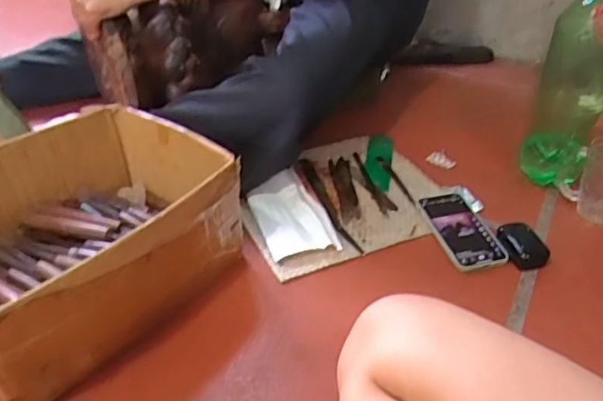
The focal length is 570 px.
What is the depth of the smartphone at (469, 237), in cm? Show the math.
Edges: (436, 195), (487, 267)
Actual size parallel to the image plane ≈ 13.1 cm
Size in pixels = √((487 − 436)² + (267 − 195)²) = 88 px
Distance from the camera = focal length × actual size / size in pixels = 570 × 13.1 / 88 = 84.9 cm
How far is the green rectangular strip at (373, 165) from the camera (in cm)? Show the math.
Edges: (386, 134), (380, 189)
Actual size parallel to the image plane ≈ 9.4 cm
Size in pixels = √((386 − 380)² + (189 − 134)²) = 55 px
Distance from the camera = focal length × actual size / size in pixels = 570 × 9.4 / 55 = 97.4 cm
